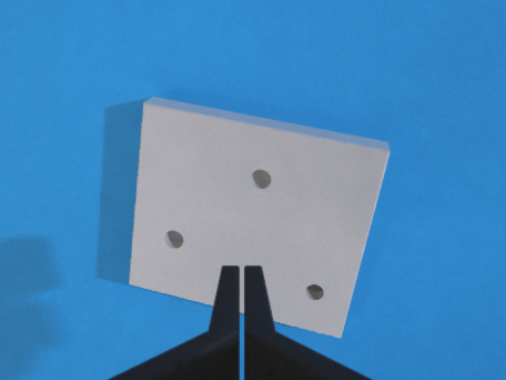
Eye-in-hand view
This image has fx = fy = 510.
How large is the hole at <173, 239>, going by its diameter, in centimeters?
0.6 cm
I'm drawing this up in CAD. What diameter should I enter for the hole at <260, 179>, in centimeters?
0.6 cm
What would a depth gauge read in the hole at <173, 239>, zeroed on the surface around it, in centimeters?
0.4 cm
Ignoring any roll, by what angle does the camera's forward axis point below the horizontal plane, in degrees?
65 deg
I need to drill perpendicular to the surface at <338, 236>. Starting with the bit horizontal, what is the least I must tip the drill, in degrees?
90 deg
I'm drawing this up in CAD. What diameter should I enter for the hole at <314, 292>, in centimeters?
0.5 cm
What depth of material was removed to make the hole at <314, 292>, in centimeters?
0.5 cm
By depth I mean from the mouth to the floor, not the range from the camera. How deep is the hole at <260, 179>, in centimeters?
0.3 cm
